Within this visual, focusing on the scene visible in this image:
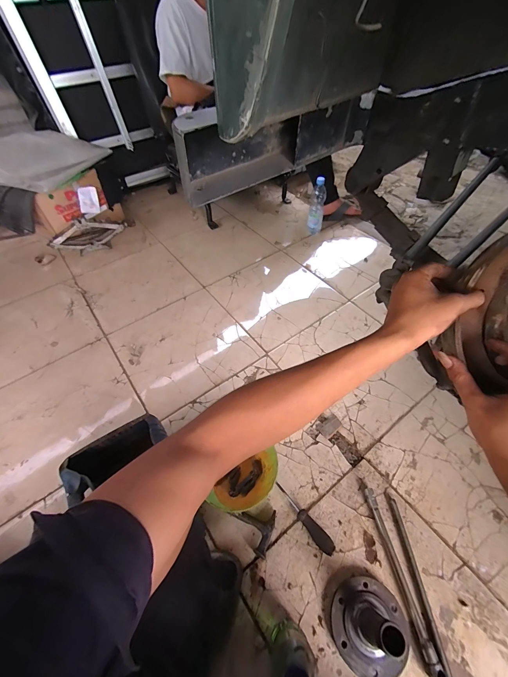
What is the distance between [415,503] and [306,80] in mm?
851

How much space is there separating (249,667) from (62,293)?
3.902 feet

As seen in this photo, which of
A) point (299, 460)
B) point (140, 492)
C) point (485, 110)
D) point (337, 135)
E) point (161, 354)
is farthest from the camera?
point (161, 354)

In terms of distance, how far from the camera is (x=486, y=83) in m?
0.420

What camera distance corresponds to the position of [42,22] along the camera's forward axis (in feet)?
3.949

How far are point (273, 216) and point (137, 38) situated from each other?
940 mm

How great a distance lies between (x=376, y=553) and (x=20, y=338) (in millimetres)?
1167

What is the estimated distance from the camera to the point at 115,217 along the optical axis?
4.304ft

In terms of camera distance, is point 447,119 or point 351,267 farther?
point 351,267

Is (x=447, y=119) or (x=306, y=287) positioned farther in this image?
(x=306, y=287)

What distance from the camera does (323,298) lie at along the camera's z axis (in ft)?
3.485

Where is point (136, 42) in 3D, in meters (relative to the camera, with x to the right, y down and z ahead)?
(-0.517, -1.295, 1.215)

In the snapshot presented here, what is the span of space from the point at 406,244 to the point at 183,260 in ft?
2.847

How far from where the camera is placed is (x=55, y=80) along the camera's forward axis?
1188 mm

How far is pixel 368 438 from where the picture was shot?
73.8 cm

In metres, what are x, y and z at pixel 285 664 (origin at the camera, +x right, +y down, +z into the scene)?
(0.041, 0.427, 0.363)

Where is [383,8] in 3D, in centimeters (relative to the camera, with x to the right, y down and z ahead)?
(19.8, -50.6, 42.5)

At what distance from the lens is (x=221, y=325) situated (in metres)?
0.973

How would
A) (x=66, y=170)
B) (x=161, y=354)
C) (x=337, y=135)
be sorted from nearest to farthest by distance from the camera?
(x=337, y=135) → (x=161, y=354) → (x=66, y=170)

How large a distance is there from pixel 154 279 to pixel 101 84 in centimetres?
101.6

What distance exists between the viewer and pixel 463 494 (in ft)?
2.156

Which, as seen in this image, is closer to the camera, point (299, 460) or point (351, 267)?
point (299, 460)

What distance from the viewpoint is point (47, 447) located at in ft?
2.382
